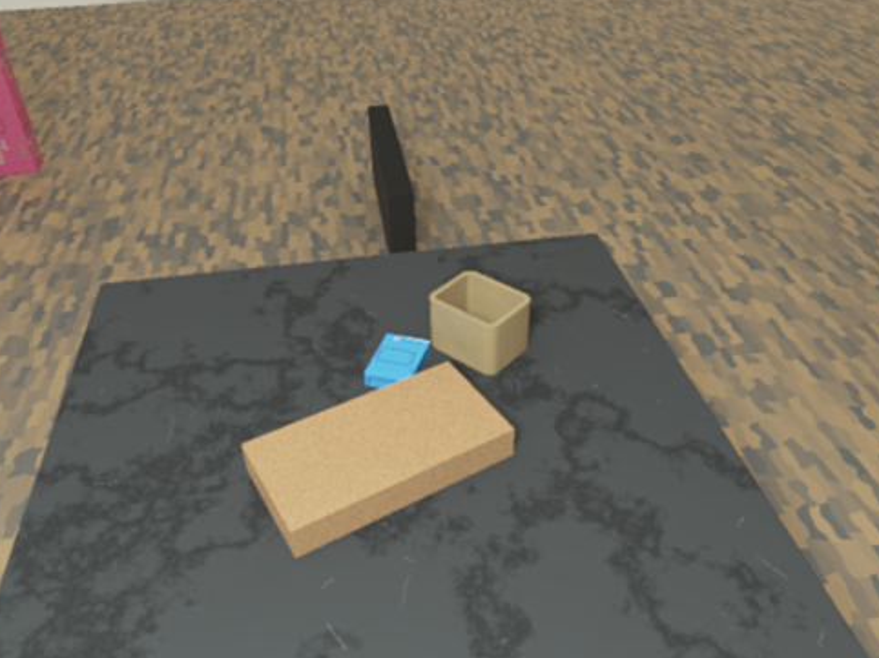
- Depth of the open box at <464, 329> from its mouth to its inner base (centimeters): 5.0 centimeters
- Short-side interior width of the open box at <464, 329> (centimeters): 5.3 centimeters
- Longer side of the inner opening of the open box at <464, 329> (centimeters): 6.8 centimeters
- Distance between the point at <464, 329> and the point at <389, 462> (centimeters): 16.4 centimeters
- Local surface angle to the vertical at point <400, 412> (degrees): 90 deg
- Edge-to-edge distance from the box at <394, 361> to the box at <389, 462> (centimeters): 1.0 centimeters
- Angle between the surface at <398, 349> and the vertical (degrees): 90 deg
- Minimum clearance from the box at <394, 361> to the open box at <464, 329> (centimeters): 1.1 centimeters
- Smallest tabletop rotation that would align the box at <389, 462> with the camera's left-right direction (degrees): 31 deg
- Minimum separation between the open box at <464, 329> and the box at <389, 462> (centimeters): 3.4 centimeters
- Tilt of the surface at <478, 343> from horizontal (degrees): 90 deg
